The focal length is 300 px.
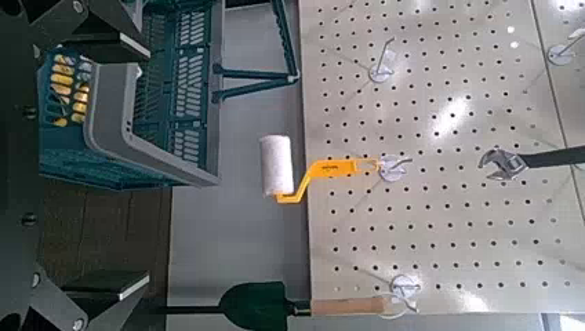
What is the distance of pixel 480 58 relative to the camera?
495 millimetres

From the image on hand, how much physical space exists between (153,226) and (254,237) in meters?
0.17

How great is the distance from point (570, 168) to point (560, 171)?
0.01 meters

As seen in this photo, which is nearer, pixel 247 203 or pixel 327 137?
pixel 327 137

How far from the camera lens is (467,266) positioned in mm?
431

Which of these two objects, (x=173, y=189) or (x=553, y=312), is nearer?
(x=553, y=312)

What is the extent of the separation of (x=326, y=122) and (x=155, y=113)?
26.7cm

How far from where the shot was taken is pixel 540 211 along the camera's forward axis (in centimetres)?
43.5

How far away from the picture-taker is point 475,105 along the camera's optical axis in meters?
0.48

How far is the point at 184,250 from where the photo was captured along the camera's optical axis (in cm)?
53.4

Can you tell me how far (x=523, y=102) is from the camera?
470 mm

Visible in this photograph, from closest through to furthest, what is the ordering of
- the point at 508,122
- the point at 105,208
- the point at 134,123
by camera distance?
the point at 105,208 → the point at 134,123 → the point at 508,122

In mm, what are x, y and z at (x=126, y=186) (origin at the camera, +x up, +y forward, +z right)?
(-26, 400, -225)

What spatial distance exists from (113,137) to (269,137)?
0.21 m

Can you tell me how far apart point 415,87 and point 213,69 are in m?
0.33

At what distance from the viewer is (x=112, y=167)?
1.065 ft

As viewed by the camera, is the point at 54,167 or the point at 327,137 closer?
the point at 54,167

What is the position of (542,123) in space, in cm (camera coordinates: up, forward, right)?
(6.9, 46.0, 38.7)

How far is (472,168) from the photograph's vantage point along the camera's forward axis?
459 mm

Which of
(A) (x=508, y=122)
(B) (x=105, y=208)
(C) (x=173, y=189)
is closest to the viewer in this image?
(B) (x=105, y=208)

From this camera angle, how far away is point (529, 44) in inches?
19.26

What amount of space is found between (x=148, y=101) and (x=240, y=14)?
30.3 cm

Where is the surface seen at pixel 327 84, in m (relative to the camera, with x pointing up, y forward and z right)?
(0.145, 0.522, 0.059)
